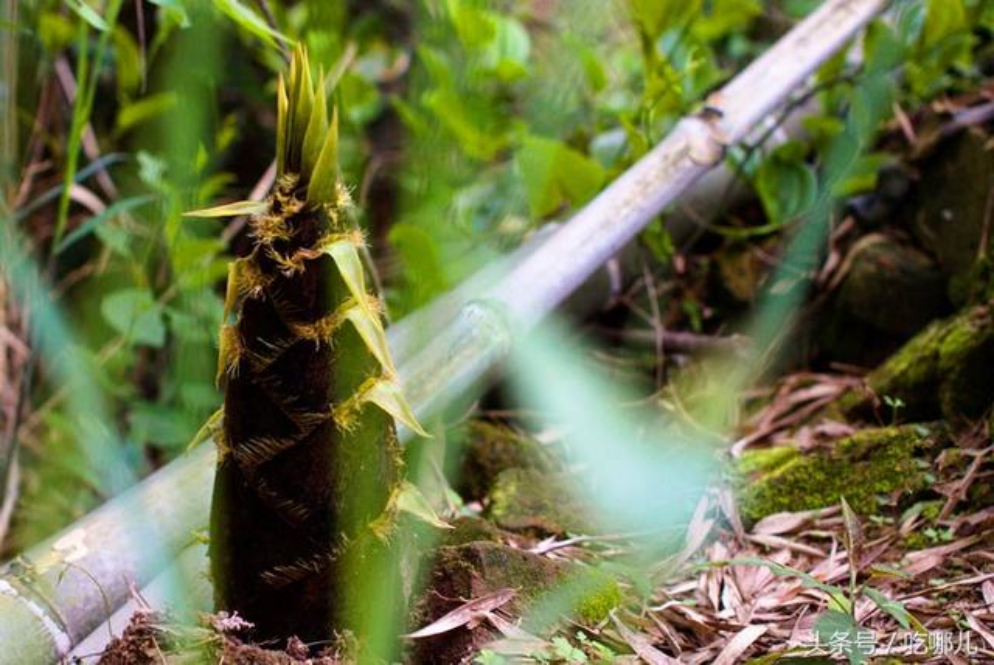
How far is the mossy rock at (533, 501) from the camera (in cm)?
139.5
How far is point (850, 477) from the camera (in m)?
1.395
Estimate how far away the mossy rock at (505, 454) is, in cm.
150.6
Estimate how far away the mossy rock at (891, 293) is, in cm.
164.4
